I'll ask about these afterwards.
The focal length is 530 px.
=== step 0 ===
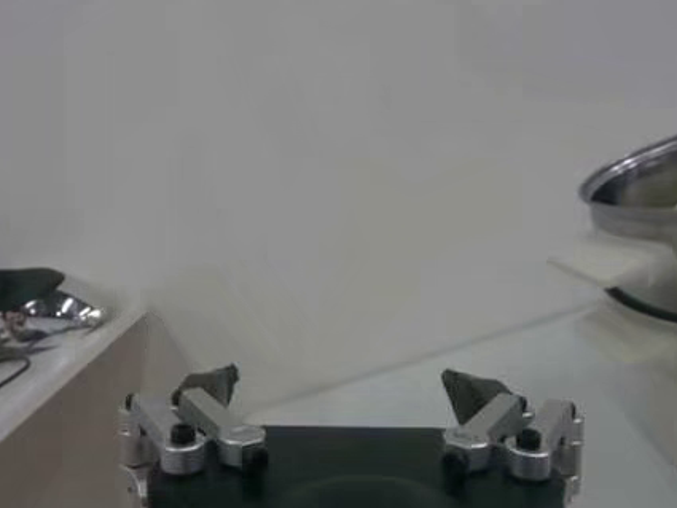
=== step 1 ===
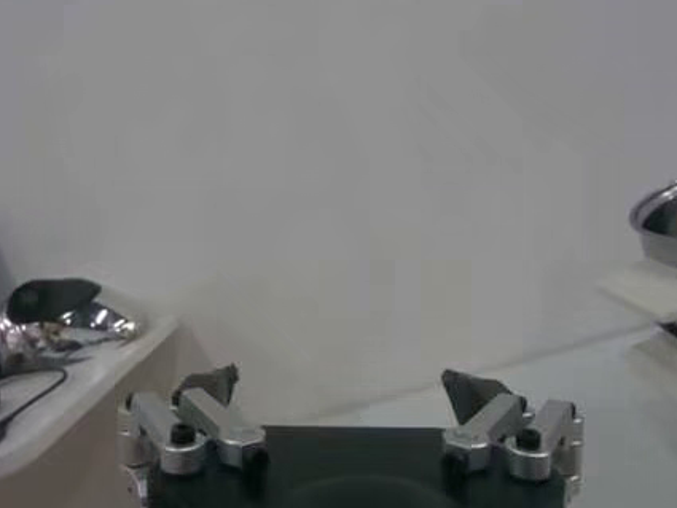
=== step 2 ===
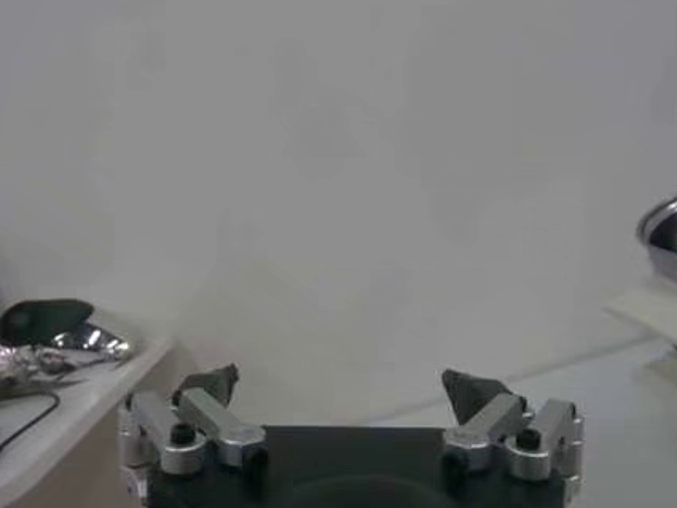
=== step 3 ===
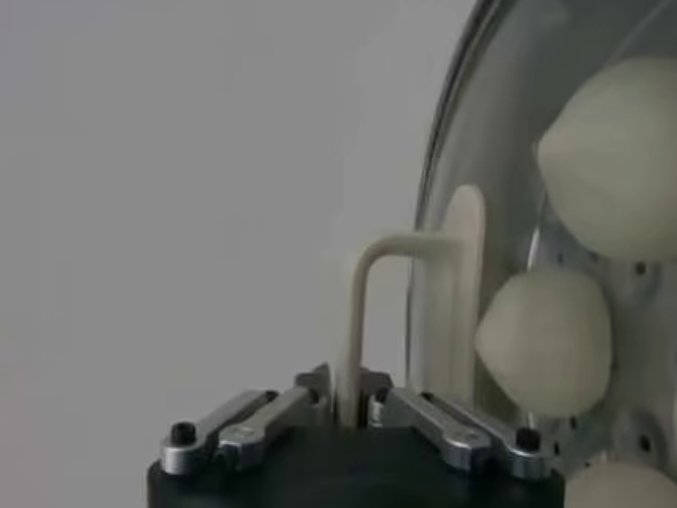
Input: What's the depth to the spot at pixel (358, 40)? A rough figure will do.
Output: Approximately 499 millimeters
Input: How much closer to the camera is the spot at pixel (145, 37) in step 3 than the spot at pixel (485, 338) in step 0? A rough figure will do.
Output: 250 millimeters
